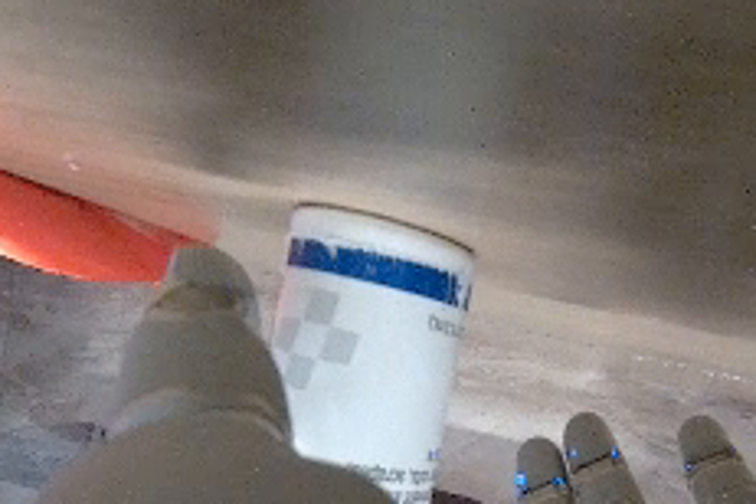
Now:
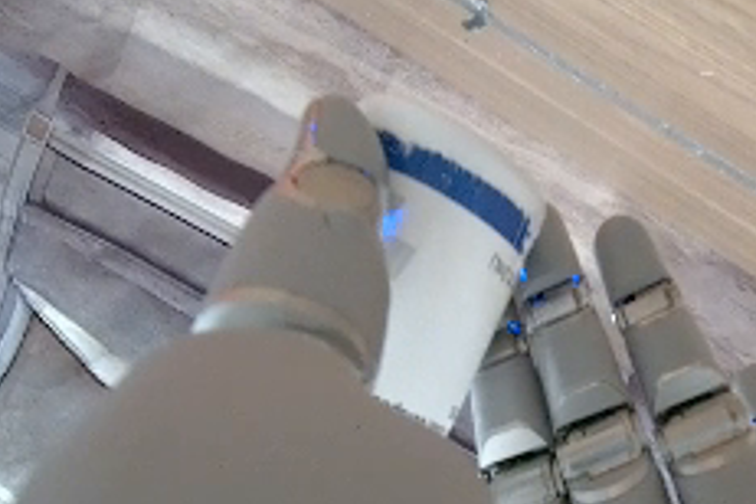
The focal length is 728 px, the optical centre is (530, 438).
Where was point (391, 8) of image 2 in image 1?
hidden
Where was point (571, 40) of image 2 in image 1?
[488, 314]
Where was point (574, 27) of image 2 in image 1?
[484, 311]
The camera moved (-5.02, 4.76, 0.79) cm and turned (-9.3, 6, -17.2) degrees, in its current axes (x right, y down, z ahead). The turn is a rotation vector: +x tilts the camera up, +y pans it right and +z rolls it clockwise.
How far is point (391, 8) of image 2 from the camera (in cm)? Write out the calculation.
Same point in image 1: hidden, so can't triangulate
Depth: about 50.8 cm
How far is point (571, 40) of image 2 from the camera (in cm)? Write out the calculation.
Same point in image 1: (488, 314)
Lens distortion: small, but non-square pixels can throw off triangulation
Depth: about 34.2 cm
